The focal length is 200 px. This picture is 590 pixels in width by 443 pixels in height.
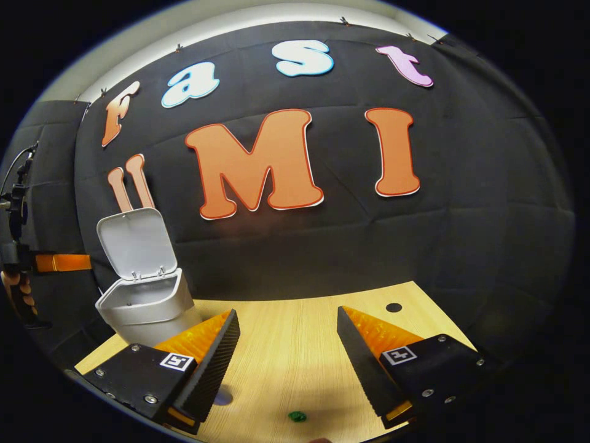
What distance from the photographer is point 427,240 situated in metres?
0.61

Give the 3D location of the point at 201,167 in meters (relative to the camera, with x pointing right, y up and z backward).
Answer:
(-0.288, 0.193, -0.549)

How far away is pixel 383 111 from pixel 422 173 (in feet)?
0.84

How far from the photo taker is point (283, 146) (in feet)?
1.74

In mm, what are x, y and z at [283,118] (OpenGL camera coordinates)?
(-29, 339, -505)

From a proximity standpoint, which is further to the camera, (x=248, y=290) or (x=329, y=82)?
(x=248, y=290)

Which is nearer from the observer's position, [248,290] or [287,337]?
[287,337]

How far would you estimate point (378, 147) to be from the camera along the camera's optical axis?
52.4 cm

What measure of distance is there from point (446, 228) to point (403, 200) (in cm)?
25.4

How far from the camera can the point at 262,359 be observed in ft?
1.25

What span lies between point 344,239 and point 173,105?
2.576 feet

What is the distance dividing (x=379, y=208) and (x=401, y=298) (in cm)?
36.4

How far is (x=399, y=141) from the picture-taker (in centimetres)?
50.8

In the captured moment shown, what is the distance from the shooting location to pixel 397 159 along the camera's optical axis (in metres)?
0.53

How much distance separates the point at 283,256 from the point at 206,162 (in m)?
0.42

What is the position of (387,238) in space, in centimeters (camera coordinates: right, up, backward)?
(30.9, -6.2, -61.1)

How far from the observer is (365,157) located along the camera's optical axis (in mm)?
538

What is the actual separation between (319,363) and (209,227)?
55.9cm

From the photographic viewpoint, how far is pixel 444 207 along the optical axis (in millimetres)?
574

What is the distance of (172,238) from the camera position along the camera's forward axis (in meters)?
0.62

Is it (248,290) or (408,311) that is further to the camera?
(248,290)
